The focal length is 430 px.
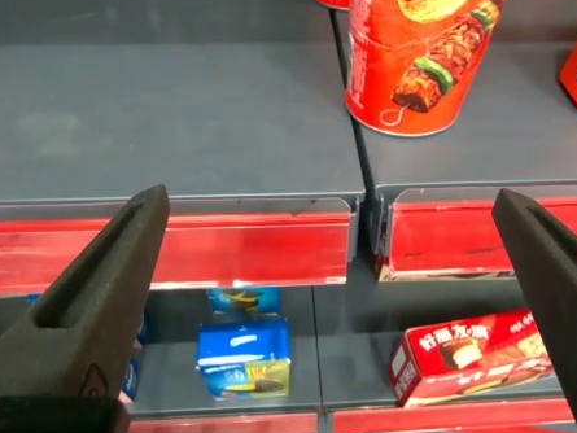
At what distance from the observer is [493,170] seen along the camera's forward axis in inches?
8.24

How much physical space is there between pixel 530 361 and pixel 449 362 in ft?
0.32

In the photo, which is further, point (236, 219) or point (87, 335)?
point (236, 219)

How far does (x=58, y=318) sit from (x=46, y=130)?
192 mm

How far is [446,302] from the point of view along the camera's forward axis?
0.57 meters

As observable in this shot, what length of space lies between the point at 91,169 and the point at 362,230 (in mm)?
142

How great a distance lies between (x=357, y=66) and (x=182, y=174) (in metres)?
0.10

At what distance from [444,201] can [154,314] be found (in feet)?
1.56

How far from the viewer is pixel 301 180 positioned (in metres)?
0.21

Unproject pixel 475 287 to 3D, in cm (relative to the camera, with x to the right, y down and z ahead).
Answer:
(26.2, 9.9, 58.3)

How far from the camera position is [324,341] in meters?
0.55

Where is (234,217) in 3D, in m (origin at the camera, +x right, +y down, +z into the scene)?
(-0.025, 0.000, 0.200)

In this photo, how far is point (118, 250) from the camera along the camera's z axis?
0.309 feet

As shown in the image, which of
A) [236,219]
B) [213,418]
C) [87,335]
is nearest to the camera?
[87,335]

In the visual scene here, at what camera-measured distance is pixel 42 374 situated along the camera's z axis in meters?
0.07

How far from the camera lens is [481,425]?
0.51 m

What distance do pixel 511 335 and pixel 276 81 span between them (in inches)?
14.68

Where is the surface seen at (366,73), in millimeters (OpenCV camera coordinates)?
(39, -72, 210)

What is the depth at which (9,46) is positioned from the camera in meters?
0.28

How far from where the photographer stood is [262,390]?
0.48m

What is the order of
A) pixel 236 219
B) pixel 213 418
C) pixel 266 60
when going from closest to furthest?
pixel 236 219 → pixel 266 60 → pixel 213 418

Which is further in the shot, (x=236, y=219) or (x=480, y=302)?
(x=480, y=302)

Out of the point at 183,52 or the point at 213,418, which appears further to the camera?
the point at 213,418
